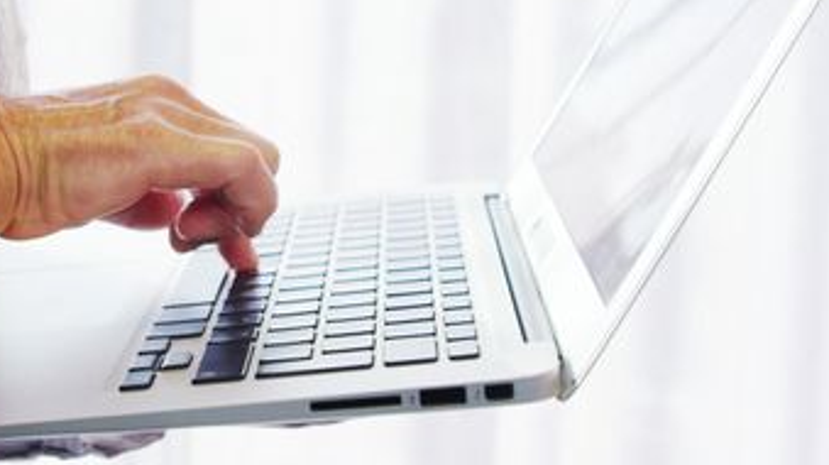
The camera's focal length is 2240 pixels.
Would the point at (517, 375) be farther from the viewpoint than the laptop keyboard? Yes or no?

no

What distance is the keyboard key at (319, 365) from the camera at? Give it in m. Tell me briefly.

Roughly 0.549 metres.

Say which is more distant from the camera: the point at (59, 199) or the laptop screen. Tell me briefly.

The laptop screen is the farther one.

distance from the point at (59, 199) to the keyboard key at (319, 365)? Give it in m. Tell me briefly.

I get 0.077 metres.

